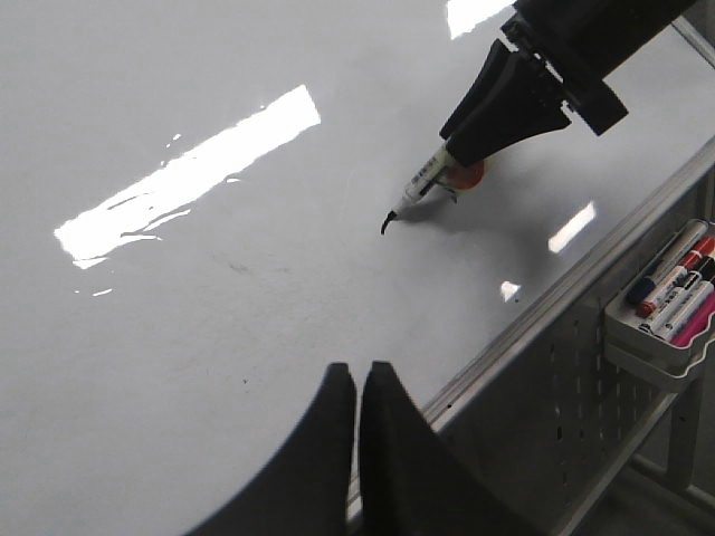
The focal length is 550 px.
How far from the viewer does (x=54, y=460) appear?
0.288 metres

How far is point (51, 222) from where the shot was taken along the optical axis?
0.327 m

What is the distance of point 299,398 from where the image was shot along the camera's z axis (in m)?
0.332

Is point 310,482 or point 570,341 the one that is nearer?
point 310,482

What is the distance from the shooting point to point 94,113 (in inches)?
13.99

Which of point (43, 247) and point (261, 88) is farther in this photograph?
point (261, 88)

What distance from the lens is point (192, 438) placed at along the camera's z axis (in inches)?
12.15

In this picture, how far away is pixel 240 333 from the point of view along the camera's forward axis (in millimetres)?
335

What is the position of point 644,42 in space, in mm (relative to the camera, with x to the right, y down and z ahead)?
(158, -112, 308)

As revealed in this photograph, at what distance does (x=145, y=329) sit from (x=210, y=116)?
0.150 metres

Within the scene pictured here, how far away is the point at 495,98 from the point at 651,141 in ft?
0.763

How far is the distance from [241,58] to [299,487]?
1.236ft

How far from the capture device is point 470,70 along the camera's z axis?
0.455m

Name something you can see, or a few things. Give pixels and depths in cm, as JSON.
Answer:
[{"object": "perforated panel", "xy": [558, 380], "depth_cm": 54.7}]

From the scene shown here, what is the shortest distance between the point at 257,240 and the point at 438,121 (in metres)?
0.174

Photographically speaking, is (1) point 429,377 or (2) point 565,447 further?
(2) point 565,447

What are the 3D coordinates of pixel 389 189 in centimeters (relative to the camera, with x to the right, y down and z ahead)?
(2.2, -4.1, 39.6)

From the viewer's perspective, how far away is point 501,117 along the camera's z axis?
34.4 centimetres
